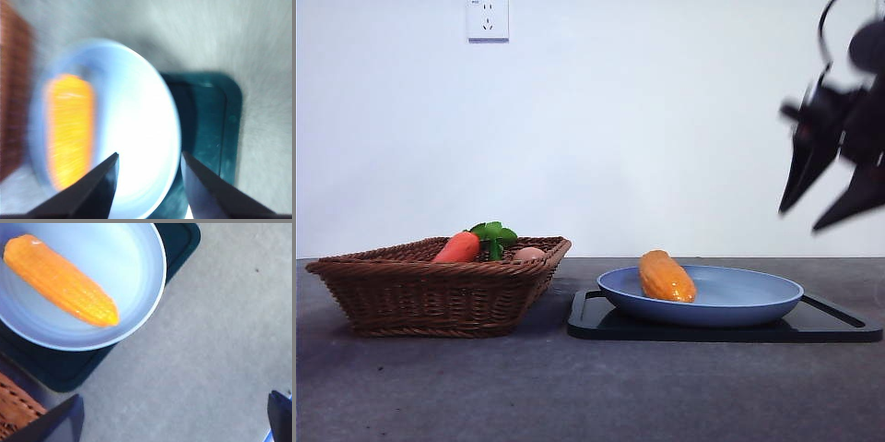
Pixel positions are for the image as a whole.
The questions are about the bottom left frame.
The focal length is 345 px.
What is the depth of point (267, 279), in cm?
46.9
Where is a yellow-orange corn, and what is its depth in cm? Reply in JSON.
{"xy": [61, 281], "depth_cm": 36.8}
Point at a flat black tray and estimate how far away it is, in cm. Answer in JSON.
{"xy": [179, 227], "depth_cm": 45.7}
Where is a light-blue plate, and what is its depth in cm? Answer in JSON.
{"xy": [119, 227], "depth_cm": 43.9}
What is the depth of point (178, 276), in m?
0.45
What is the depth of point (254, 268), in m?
0.47
